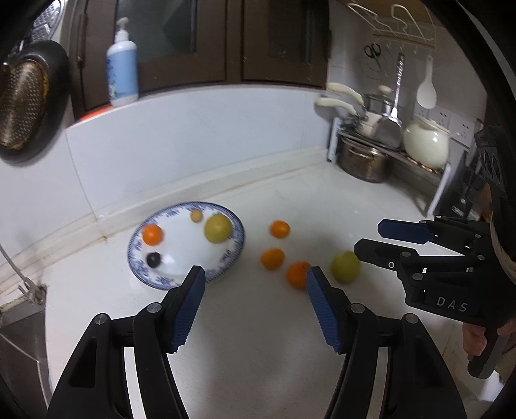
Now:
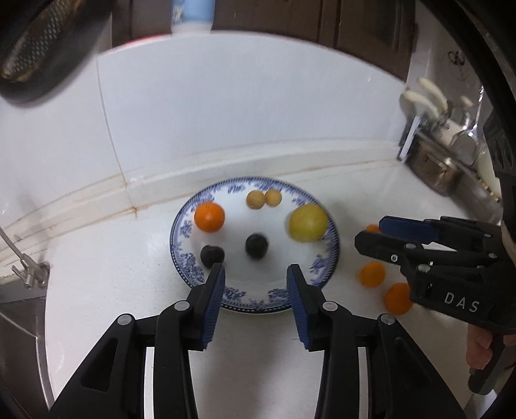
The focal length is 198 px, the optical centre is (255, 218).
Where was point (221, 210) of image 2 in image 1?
[159, 229]
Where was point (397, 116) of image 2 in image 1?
[317, 122]
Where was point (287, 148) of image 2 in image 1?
[210, 175]
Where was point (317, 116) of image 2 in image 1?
[230, 144]
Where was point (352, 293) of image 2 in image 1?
[257, 275]
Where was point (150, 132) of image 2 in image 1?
[108, 181]
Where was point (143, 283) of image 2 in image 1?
[113, 284]
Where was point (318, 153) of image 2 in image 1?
[237, 173]
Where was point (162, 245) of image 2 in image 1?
[124, 258]
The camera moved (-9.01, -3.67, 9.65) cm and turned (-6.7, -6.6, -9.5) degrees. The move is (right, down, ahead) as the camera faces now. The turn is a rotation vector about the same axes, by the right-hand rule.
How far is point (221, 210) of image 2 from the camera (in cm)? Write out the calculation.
In image 1: (159, 229)
Lens distortion: too large to triangulate
Depth by eye ~ 25.0 cm
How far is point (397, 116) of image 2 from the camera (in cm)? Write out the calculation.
In image 1: (317, 122)
Lens distortion: too large to triangulate
Depth by eye ~ 39.0 cm
